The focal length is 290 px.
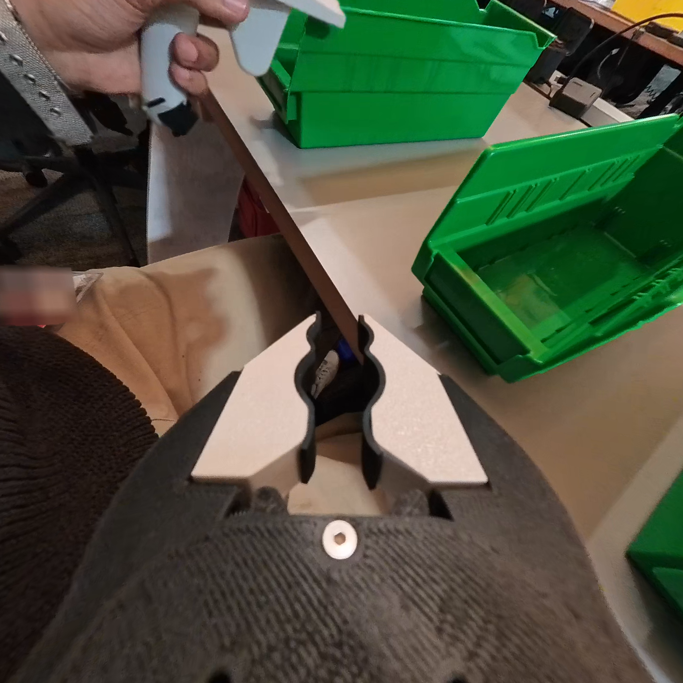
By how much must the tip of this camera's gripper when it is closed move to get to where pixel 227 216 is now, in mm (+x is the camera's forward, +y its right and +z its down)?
(639, -315, -330)

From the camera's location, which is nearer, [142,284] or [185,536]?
[185,536]

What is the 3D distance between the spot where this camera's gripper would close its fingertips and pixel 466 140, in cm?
37.1

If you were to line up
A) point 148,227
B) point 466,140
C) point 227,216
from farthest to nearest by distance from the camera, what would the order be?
point 227,216 > point 148,227 > point 466,140

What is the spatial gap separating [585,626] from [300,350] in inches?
3.51

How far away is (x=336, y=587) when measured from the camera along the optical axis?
44 mm

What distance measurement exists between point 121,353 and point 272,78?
0.905 feet

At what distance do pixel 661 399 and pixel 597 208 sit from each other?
0.660ft

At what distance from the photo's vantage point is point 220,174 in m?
0.68

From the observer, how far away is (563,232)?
0.30 m

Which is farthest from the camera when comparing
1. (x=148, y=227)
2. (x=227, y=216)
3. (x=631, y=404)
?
(x=227, y=216)

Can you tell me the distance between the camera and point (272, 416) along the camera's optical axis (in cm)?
7.8

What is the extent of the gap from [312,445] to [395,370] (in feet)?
0.12

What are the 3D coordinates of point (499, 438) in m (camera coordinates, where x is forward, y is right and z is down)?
(0.073, 0.040, 0.025)

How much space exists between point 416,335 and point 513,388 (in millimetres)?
75

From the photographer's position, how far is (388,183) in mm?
293

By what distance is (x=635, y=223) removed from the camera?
298 mm

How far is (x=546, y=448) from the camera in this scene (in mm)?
180

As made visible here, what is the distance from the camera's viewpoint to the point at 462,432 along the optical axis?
0.07 metres

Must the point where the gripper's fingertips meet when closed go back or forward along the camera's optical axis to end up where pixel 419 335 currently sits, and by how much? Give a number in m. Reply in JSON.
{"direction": "forward", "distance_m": 0.053}

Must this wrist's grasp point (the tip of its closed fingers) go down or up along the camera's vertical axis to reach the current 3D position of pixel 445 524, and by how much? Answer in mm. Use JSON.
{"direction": "down", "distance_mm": 48}

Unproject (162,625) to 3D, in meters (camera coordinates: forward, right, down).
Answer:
(0.041, -0.025, 0.040)

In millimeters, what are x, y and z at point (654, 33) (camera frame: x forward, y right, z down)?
(1160, 1265, -1248)

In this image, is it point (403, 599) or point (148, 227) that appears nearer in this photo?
point (403, 599)

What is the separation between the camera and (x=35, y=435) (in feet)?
0.46

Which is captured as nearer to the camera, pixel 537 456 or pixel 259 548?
pixel 259 548

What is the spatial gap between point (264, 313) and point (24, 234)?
1.29 meters
